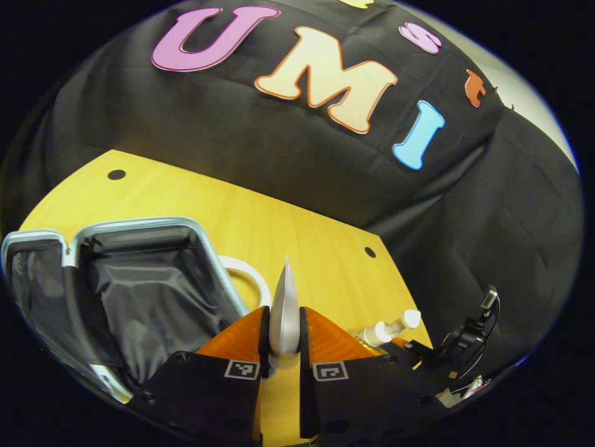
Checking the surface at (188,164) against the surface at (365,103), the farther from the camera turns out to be the surface at (188,164).
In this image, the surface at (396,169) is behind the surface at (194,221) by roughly 29.3 centimetres.
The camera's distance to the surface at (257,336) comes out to 8.7 centimetres.
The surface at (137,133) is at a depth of 38.9 centimetres.
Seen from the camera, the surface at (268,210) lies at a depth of 57.6 centimetres.
